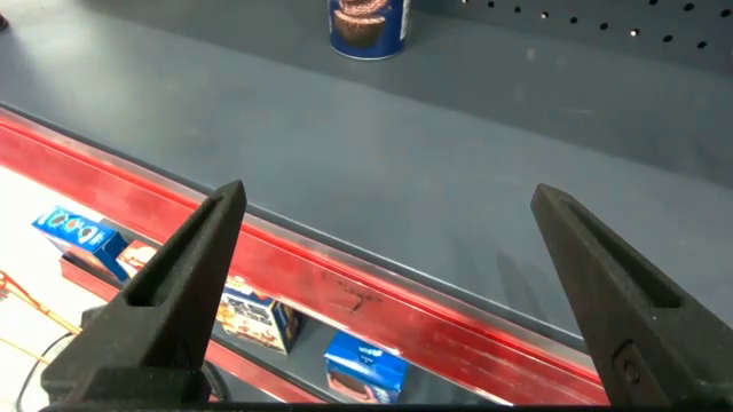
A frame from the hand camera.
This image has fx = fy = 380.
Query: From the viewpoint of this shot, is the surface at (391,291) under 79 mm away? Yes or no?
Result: No.
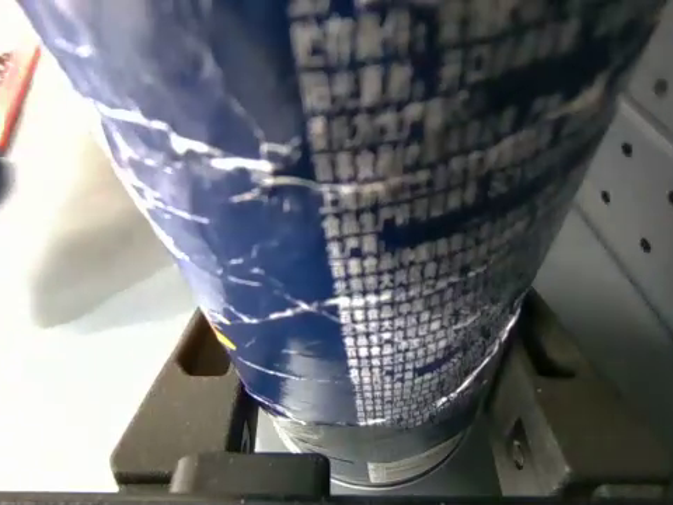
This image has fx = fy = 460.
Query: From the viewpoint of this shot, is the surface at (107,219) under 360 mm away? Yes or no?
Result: Yes.
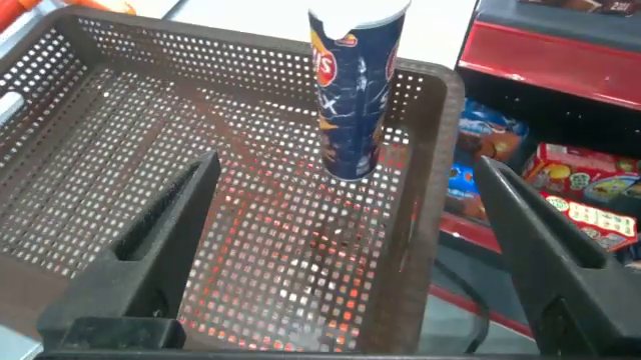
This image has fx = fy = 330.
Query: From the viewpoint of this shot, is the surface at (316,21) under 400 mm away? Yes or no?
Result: Yes.
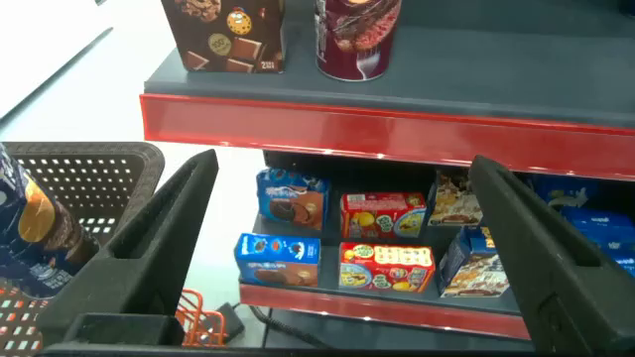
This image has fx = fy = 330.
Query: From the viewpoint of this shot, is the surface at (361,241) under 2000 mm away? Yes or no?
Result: Yes.
